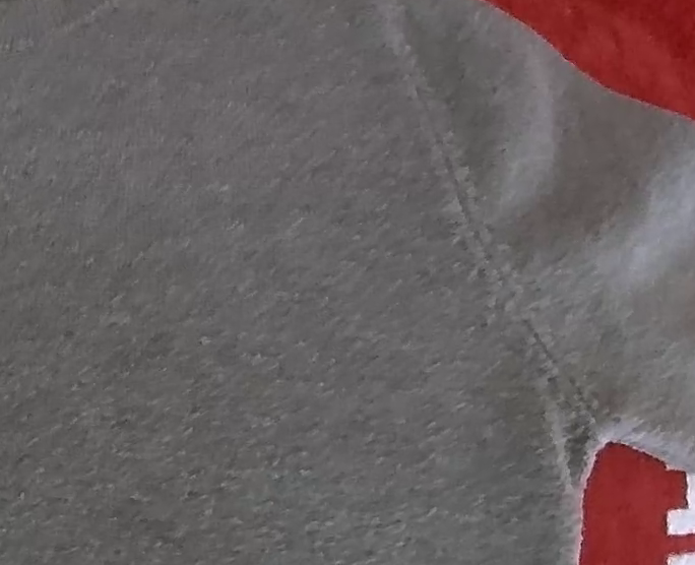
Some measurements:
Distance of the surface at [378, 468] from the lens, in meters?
About 0.155m
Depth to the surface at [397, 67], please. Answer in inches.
About 8.0in
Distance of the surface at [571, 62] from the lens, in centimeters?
About 25.0cm
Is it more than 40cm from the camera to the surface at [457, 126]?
Nope
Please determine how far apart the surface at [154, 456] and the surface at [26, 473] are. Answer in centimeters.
About 3.4cm
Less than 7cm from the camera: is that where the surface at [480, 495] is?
Nope
